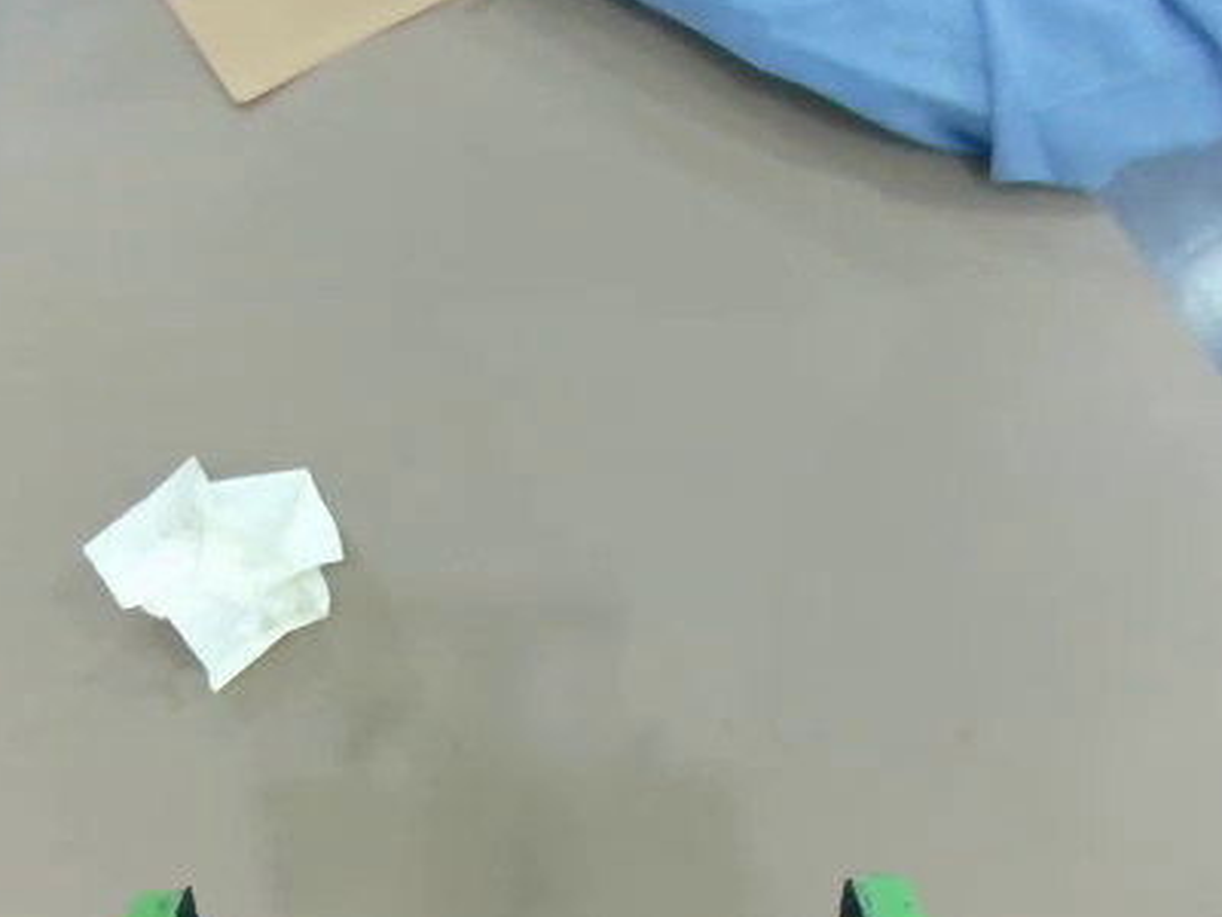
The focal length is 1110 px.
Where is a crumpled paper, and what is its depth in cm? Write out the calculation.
Location: (224, 570)
Opposite edges: (157, 619), (315, 489)
Size in the image = sqrt((315 - 157)^2 + (619 - 489)^2) = 205 px
Physical size ≈ 7.1 cm
Distance = focal length * physical size / size in the image = 1110 * 7.1 / 205 = 38.4 cm
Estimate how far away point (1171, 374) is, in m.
0.42
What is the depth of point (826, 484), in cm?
40.6
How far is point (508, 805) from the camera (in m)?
0.39
